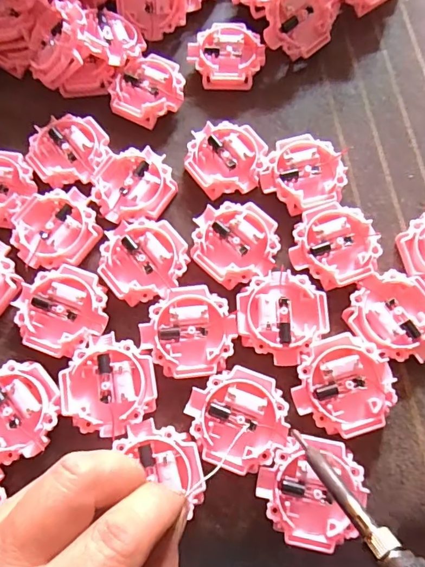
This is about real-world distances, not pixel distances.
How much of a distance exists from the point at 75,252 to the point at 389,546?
0.220 metres

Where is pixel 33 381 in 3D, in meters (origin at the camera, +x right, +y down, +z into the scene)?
(-0.101, 0.055, 0.244)

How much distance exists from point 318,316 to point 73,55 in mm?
235

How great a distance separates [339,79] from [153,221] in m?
0.181

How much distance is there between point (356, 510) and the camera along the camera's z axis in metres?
0.179

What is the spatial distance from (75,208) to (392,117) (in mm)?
230

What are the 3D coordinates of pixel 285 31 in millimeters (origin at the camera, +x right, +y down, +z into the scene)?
(52, -180, 311)

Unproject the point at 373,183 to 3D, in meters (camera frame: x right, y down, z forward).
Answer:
(0.109, -0.068, 0.295)

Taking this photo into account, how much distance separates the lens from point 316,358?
9.46 inches

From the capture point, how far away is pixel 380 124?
31.0cm

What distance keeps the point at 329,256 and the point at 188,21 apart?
222mm

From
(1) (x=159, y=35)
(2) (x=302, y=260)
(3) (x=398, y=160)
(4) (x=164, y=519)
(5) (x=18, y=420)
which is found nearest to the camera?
(4) (x=164, y=519)

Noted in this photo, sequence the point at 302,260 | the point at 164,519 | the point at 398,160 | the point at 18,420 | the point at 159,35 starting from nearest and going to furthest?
the point at 164,519 < the point at 18,420 < the point at 302,260 < the point at 398,160 < the point at 159,35

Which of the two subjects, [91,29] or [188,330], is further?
[91,29]

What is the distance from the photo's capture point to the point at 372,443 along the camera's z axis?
0.241 metres

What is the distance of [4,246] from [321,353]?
0.669 ft

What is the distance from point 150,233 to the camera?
0.268 m

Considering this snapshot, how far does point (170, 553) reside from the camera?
17.4 cm

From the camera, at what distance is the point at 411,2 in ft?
1.139

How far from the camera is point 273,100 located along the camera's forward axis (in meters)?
0.320

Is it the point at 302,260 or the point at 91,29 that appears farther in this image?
the point at 91,29

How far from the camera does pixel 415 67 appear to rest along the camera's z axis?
325 mm

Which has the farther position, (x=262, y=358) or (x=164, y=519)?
(x=262, y=358)
